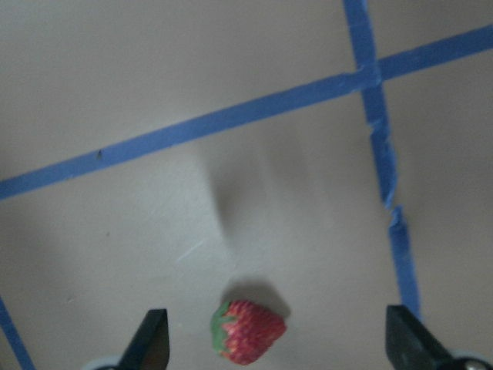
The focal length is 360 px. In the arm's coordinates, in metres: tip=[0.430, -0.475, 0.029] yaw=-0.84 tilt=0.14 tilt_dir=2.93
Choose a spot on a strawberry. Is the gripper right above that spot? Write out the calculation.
Strawberry: at (245, 327)
Where the gripper would land: (277, 282)
Gap right in the picture: about -0.015 m
Gap up in the picture: about -0.017 m
Picture right, in the arm's axes = (cos(yaw), sin(yaw)) = (cos(-0.84), sin(-0.84)) = (0.667, -0.745)
Picture up, in the arm's axes = (-sin(yaw), cos(yaw)) = (0.745, 0.667)
Move = gap right * picture right + gap up * picture up = -0.015 * (0.667, -0.745) + (-0.017) * (0.745, 0.667) = (-0.023, 0.000) m
Goal = tip + move = (0.430, -0.475) + (-0.023, 0.000) = (0.407, -0.475) m
Distance to move = sqrt((-0.023)^2 + 0.000^2) = 0.023 m
Lined up (within 0.02 m)? 0.023 >= 0.02, so no
